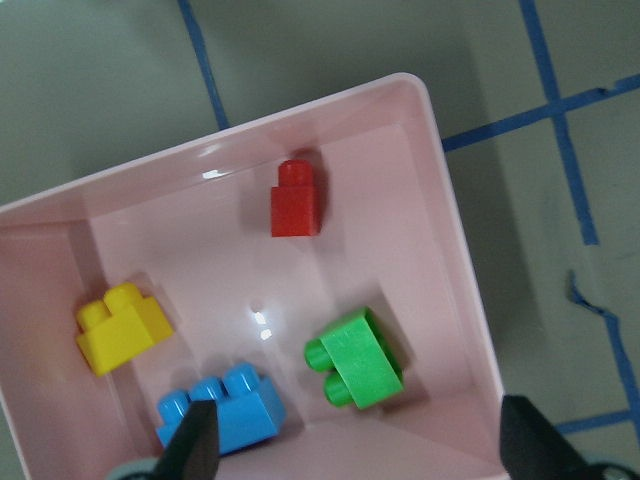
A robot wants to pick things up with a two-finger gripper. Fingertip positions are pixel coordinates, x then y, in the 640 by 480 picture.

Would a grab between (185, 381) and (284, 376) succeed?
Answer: Yes

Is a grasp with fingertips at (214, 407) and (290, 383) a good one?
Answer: Yes

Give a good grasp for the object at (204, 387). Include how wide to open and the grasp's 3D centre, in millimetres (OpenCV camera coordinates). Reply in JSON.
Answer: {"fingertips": [[217, 409], [283, 381]], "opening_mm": 63, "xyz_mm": [-60, 129, 384]}

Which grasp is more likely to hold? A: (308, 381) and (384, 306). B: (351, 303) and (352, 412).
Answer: A

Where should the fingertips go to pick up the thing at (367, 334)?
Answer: [[310, 378], [397, 335]]

